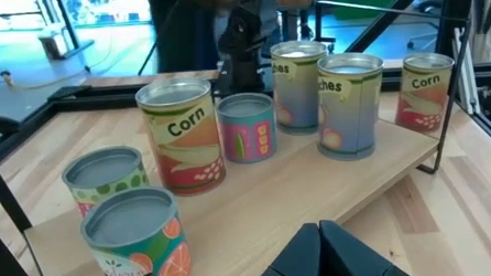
> If the arm must grab whichever item is horizontally nearer the left edge of the image, which does it take, the silvery-topped can located at (x=295, y=54) or the orange can located at (x=175, y=103)?
the orange can
> Reading the image from its left edge, does the orange can located at (x=175, y=103) come later than the silvery-topped can located at (x=295, y=54)?
no
